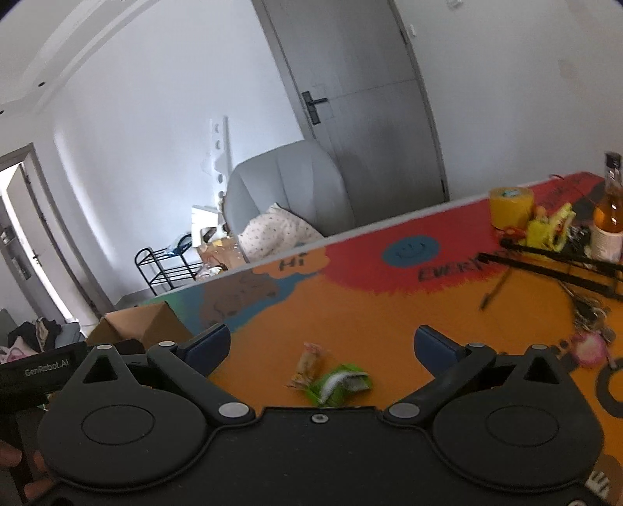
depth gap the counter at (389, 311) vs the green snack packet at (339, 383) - 0.10 meters
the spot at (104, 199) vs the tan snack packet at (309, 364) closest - the tan snack packet at (309, 364)
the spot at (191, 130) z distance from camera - 1.78 meters
